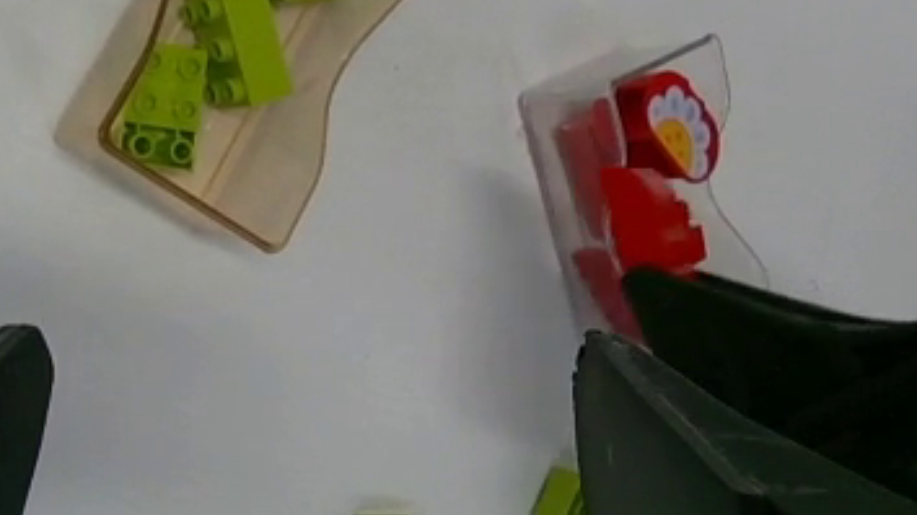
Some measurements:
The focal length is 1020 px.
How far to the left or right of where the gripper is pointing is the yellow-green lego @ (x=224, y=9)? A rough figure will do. Close to 0.04 m left.
